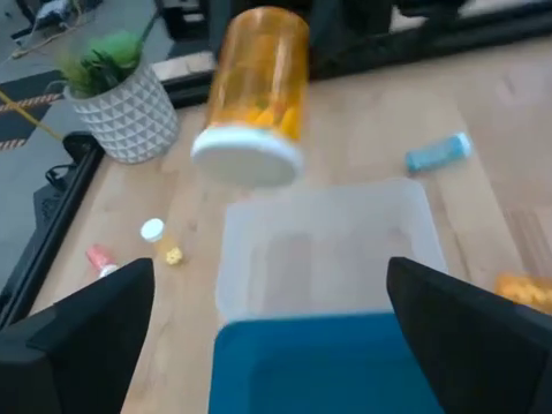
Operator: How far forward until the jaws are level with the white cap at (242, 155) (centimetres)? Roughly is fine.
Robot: 4
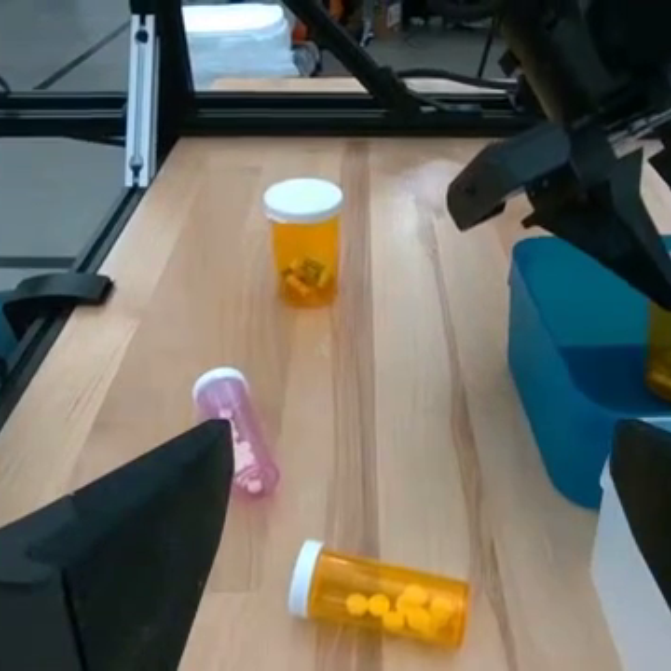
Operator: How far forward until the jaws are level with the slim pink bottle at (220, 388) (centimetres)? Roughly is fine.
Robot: 16
